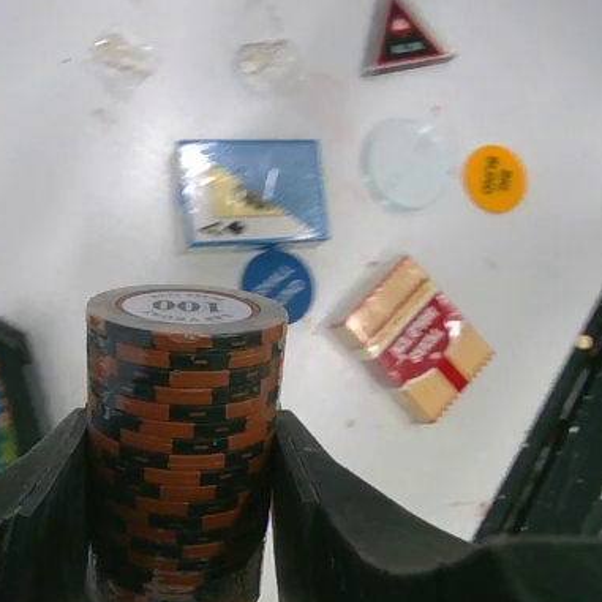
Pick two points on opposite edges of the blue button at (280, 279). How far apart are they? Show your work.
True span ≈ 4.6 cm
Edges: (252, 260), (310, 301)
Apparent span = √((310 − 252)² + (301 − 260)²) = 71 px
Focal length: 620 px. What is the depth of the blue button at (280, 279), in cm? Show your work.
Depth = focal length × true span ÷ apparent span = 620 × 4.6 ÷ 71 = 40.2 cm
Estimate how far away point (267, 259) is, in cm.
39.4
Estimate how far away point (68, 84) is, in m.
0.377
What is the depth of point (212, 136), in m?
0.395
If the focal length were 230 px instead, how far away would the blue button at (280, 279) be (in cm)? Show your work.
Depth = focal length × true span ÷ apparent span = 230 × 4.6 ÷ 71 = 14.9 cm
